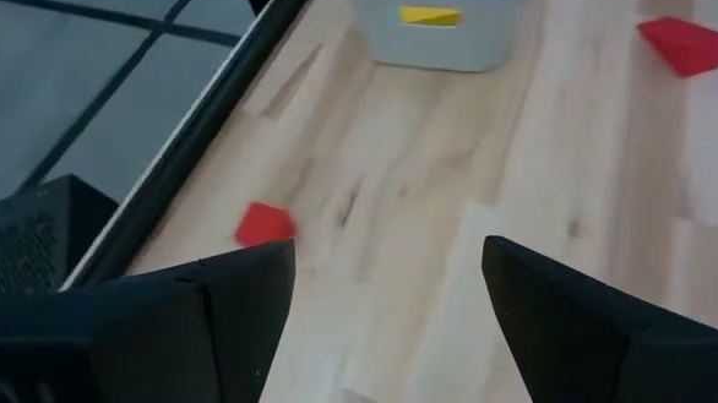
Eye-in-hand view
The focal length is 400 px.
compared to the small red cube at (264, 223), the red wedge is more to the right in this shot.
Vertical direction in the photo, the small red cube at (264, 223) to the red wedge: up.
